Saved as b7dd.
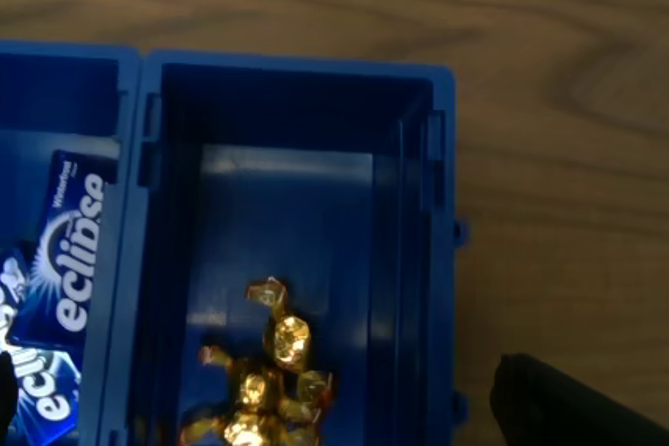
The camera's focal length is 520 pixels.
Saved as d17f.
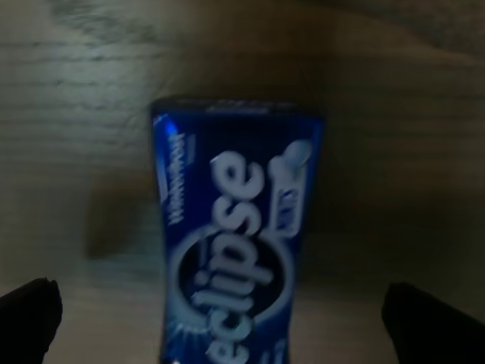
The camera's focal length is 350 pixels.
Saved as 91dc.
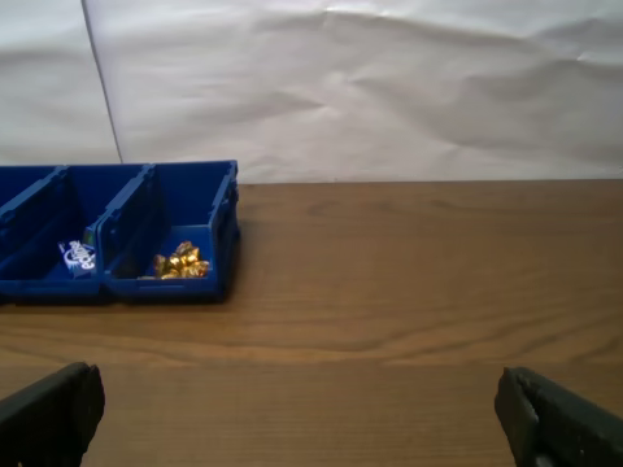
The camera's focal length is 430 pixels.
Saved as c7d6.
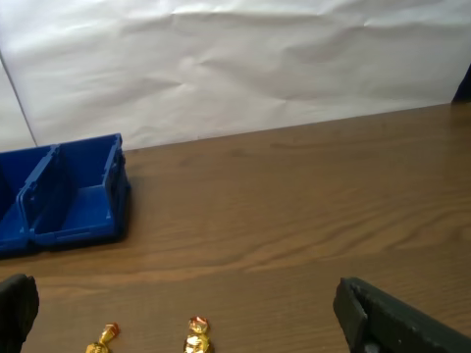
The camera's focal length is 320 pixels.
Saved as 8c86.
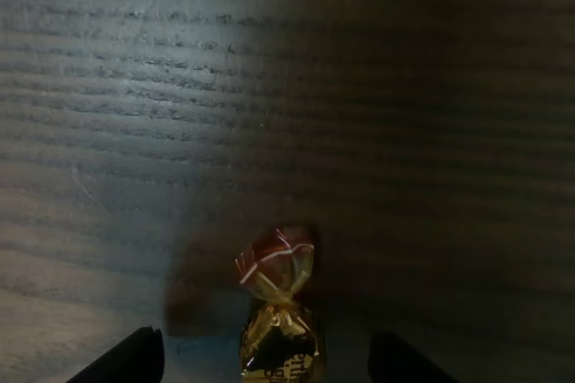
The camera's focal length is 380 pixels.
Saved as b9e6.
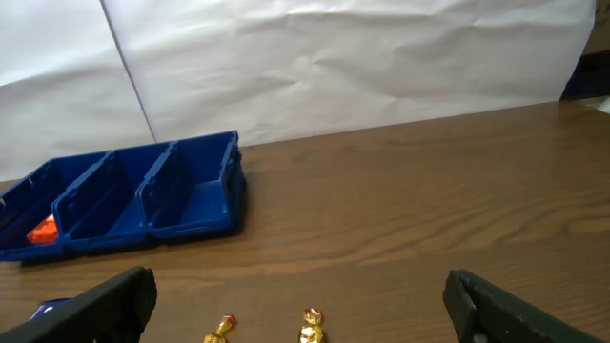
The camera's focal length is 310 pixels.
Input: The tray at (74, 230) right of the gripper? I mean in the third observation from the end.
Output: no
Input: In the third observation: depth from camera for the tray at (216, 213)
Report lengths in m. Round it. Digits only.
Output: 0.37
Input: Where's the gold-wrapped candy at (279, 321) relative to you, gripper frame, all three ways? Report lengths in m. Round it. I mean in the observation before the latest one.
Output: 0.00 to the right; 0.01 up; 0.01 back
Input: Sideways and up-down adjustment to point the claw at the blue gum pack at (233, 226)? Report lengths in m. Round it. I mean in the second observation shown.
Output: 0.00 to the right; 0.03 up
